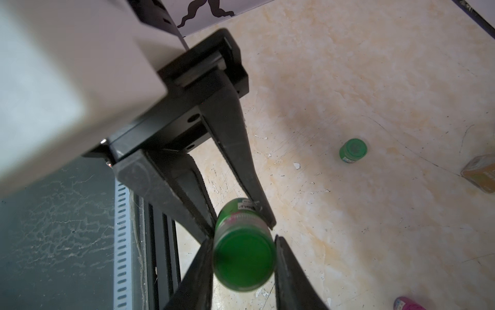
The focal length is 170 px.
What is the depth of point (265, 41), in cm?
45.1
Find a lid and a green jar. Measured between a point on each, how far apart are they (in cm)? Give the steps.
Lid: pixel (356, 147), depth ≈ 29.1 cm
Green jar: pixel (245, 255), depth ≈ 8.5 cm
Gap in the image plane ≈ 19.9 cm
Depth gap = 29.1 − 8.5 = 20.6 cm
Total distance = √(gap in the image plane² + depth gap²) = √(19.9² + 20.6²) = 28.6 cm
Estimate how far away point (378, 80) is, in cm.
36.0
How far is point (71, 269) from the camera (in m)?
0.350
